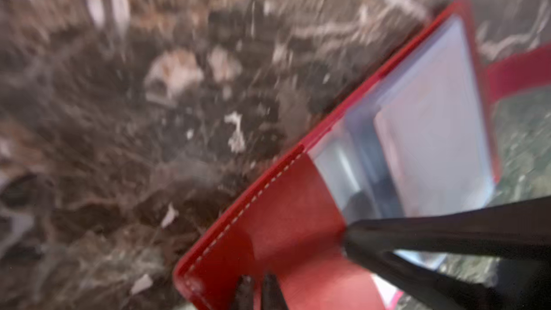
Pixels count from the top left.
<question>In the wrist camera, up or down from the end effector centerline, how far is the red cover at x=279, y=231, in centimeters?</question>
<answer>up by 0.7</answer>
<question>how far till the fingertips are even with the red cover
In centimeters, please. Just the number.</question>
<answer>1.7</answer>
